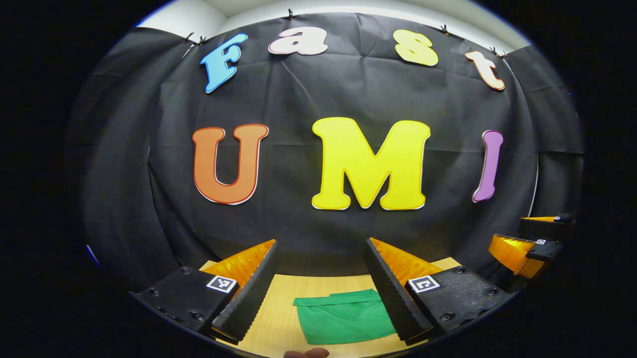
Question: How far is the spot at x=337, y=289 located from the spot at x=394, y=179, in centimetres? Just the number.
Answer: 39.2

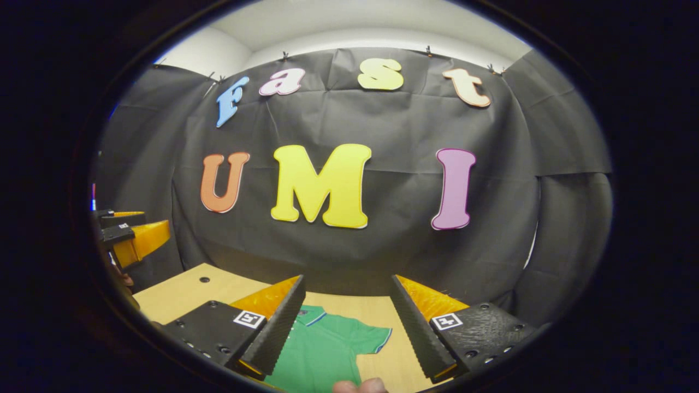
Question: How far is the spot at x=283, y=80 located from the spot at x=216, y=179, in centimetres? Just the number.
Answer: 60.0

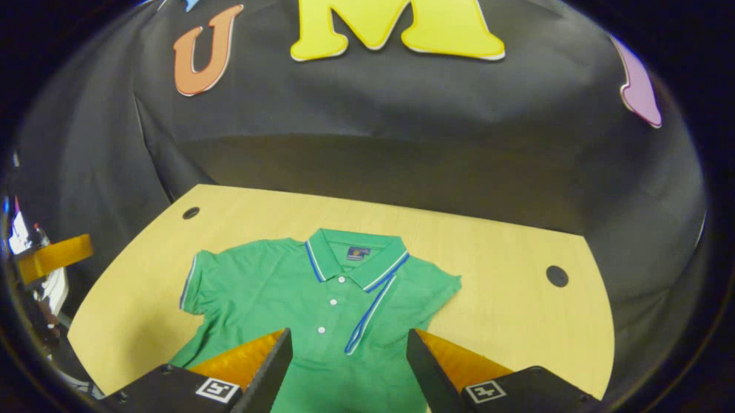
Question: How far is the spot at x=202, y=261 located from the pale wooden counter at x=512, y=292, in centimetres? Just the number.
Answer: 54.1

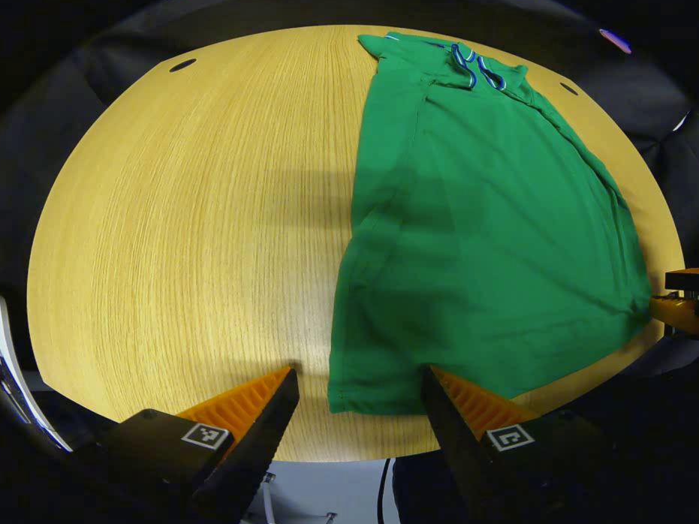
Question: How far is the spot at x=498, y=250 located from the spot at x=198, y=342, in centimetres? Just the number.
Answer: 21.6

